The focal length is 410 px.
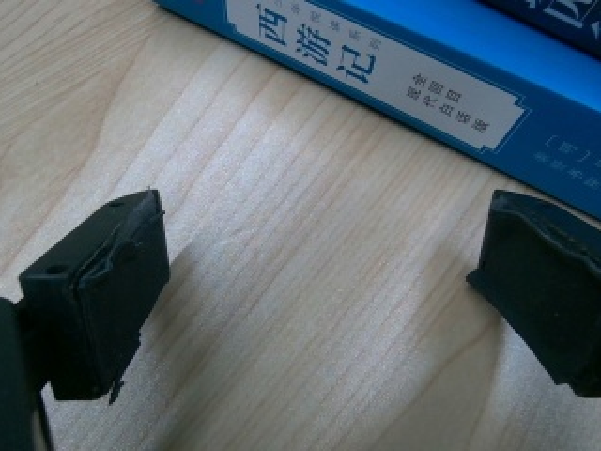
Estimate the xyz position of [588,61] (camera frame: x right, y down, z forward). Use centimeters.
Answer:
(6.4, -3.7, 9.0)

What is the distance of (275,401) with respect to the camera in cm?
8.9

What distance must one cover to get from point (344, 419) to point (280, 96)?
0.294 feet

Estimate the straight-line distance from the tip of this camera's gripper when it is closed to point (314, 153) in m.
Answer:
0.02

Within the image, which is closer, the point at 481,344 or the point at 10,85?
the point at 481,344

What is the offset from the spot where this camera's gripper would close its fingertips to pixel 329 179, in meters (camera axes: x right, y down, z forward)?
(-0.001, -0.015, 0.000)

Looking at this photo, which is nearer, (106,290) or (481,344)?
(106,290)

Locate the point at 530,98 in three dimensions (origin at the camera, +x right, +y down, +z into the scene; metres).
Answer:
(0.051, -0.028, 0.091)

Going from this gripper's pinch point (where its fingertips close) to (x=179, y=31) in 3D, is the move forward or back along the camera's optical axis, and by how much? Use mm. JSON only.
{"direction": "forward", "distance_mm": 23}

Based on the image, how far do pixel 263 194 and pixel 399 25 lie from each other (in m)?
0.05

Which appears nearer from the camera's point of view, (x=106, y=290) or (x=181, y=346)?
(x=106, y=290)

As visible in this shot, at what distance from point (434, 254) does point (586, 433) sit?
0.161 feet

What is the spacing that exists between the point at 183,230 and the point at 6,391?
6.1 cm

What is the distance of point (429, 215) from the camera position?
0.11m

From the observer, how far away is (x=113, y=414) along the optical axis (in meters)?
0.09

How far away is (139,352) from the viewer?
0.302 feet

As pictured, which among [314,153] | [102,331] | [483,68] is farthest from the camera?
[314,153]

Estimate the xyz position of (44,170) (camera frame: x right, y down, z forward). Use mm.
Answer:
(-71, -15, 112)

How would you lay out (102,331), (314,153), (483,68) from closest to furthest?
(102,331), (483,68), (314,153)

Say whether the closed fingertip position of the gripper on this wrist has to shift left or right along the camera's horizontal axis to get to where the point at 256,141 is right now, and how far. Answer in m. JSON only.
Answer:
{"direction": "left", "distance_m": 0.021}

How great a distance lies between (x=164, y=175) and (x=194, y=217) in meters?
0.02

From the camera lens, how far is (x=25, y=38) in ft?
0.43

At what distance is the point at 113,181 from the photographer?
4.35 inches

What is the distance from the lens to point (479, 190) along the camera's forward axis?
111 millimetres

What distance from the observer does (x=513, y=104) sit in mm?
94

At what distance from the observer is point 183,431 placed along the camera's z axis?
86mm

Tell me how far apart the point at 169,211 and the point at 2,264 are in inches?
1.68
